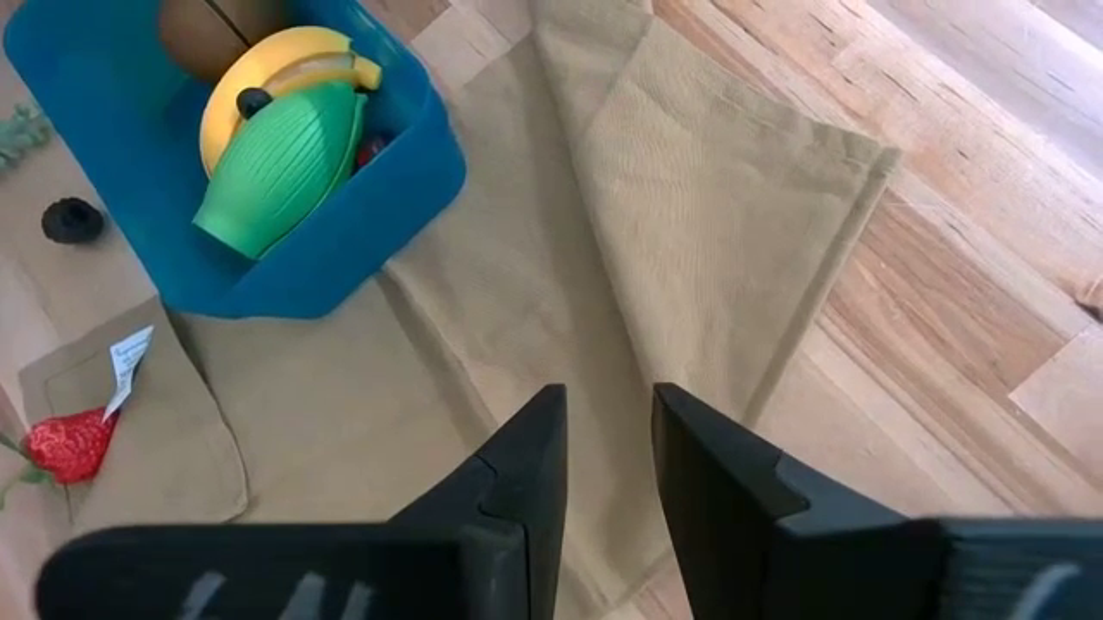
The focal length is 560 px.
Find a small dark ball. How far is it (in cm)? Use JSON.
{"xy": [71, 217], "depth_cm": 28.2}
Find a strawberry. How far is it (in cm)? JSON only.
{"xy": [66, 441], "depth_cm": 24.9}
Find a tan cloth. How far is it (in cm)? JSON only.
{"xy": [626, 260], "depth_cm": 23.3}
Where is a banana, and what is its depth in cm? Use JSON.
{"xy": [304, 57], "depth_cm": 25.7}
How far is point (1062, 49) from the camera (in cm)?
23.8
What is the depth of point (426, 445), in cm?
24.7
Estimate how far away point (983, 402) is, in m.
0.218
